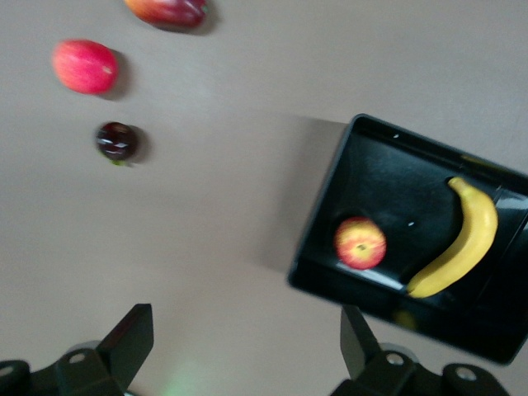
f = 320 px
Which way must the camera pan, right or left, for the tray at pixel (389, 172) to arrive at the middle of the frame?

right

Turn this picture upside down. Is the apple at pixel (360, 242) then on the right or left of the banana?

right

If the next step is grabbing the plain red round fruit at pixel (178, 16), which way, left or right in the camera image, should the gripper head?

left

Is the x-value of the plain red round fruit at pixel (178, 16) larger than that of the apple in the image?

no

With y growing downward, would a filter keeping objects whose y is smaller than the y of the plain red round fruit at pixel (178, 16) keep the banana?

no

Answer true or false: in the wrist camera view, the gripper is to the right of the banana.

false

